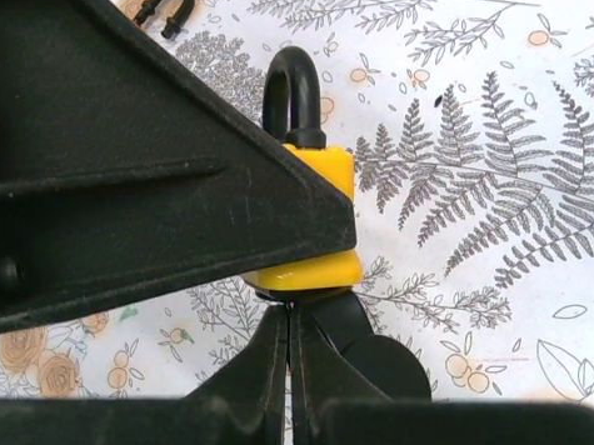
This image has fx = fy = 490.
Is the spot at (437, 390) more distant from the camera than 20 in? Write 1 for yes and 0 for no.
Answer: 0
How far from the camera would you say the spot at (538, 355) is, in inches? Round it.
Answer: Roughly 8 in.
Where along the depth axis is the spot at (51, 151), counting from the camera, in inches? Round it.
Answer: Approximately 4 in.
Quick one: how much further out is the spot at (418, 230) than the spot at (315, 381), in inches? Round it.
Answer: The spot at (418, 230) sits 6 in further back.
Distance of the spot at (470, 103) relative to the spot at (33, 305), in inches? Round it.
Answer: Roughly 8 in.
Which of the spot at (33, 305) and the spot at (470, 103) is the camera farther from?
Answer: The spot at (470, 103) is further.
